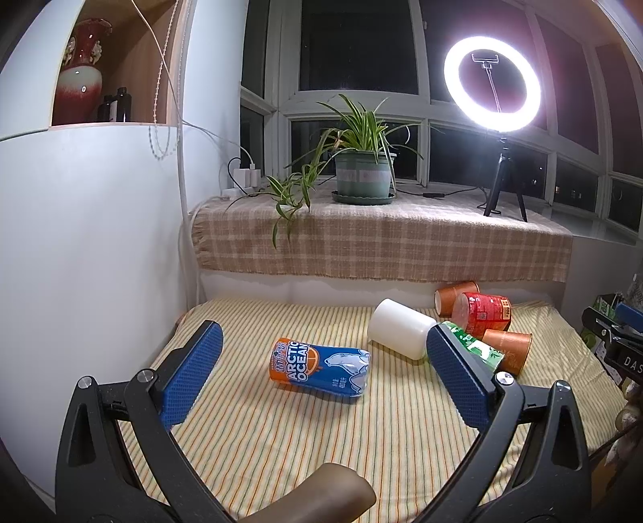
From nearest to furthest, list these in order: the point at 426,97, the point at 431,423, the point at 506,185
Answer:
the point at 431,423
the point at 426,97
the point at 506,185

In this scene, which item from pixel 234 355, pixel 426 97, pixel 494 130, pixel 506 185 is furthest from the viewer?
pixel 506 185

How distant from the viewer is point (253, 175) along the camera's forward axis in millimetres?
665

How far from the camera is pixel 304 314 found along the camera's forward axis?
0.476 m

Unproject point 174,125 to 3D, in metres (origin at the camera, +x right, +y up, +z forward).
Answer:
(-0.312, 0.272, 0.401)

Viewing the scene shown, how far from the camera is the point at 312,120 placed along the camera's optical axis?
107.1 centimetres

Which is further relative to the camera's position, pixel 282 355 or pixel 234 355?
pixel 234 355

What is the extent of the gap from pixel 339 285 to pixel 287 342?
0.705ft

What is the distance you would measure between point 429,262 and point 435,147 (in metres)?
0.869

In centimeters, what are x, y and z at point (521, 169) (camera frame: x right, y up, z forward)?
(113.5, 48.4, 100.6)

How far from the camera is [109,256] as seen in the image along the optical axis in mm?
286

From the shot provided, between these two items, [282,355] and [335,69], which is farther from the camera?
[335,69]

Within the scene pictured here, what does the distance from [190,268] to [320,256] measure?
29.9 cm

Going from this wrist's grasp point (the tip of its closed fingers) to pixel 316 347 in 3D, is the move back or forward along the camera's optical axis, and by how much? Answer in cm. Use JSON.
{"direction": "forward", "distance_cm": 17.4}

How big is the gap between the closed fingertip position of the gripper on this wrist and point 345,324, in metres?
0.332

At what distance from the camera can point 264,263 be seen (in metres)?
0.498

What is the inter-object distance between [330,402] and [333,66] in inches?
51.14

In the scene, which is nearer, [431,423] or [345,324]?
[431,423]

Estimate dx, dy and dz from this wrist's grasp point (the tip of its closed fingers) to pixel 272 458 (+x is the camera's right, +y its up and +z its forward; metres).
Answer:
(-0.055, -0.189, 0.070)

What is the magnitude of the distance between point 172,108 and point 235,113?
0.289 m

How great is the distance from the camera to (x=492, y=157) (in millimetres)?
1021

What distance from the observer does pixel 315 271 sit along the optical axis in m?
0.496

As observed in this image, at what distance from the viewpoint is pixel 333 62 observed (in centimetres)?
94.7

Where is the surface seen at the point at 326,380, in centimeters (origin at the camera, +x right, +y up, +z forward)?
(0.5, -15.1, 27.2)

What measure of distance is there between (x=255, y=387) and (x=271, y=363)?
5.7 centimetres

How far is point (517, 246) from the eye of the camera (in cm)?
41.6

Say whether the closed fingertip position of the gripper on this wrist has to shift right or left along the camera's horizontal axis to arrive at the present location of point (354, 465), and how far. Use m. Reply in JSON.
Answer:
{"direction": "right", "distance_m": 0.035}
